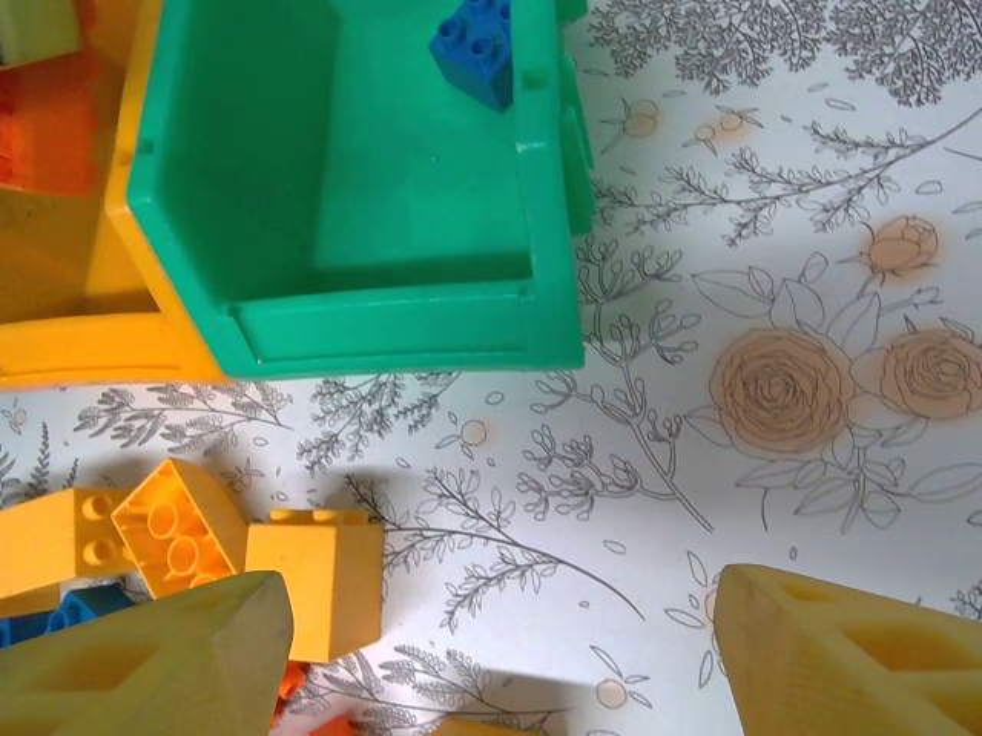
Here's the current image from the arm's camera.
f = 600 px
If the hand sits mid-frame, which side of it, left or right, has more room to spare because of the yellow plastic bin at [83, 287]?
Answer: right
Once the photo is flipped top to bottom, which side of the frame holds the smooth boxy yellow brick at [59, 537], right or left?
Answer: left
If the camera were centred on the smooth boxy yellow brick at [59, 537] and should pan to centre the yellow lego at [326, 552], which pan direction would be an error, left or right?
Answer: left
Pushing the yellow plastic bin at [83, 287] from its left side in the image, would it travel toward the edge or the middle of the photo?
Answer: the middle
